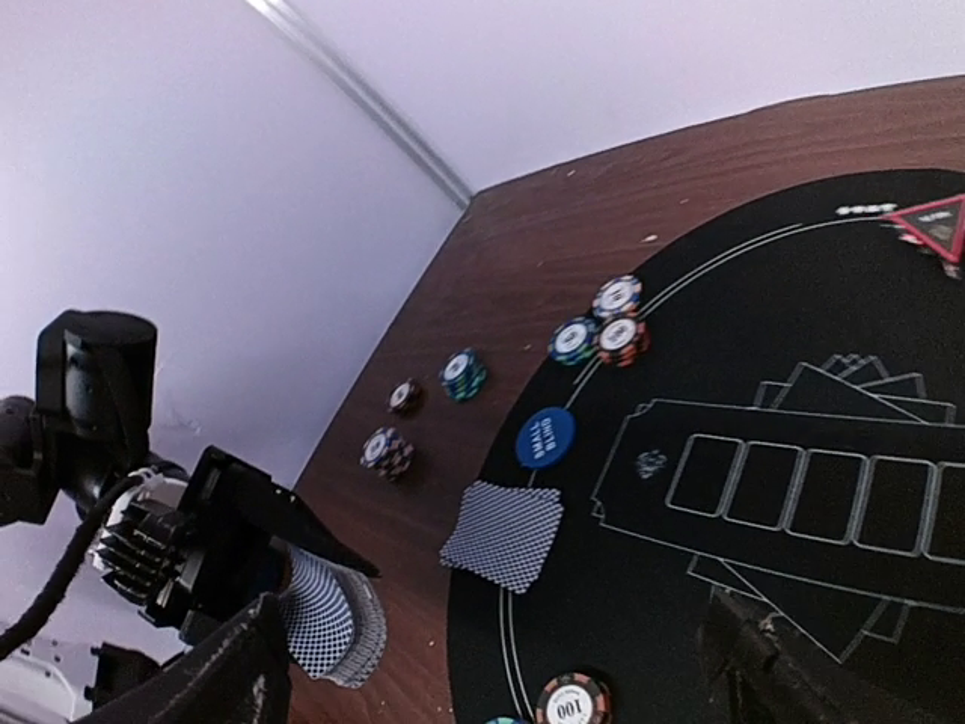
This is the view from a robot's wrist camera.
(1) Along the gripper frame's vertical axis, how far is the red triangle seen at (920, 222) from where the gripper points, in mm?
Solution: Move 72 mm up.
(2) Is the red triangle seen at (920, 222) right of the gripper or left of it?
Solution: I'd say right.
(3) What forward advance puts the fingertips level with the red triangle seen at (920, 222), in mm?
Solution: That'd be 179 mm.
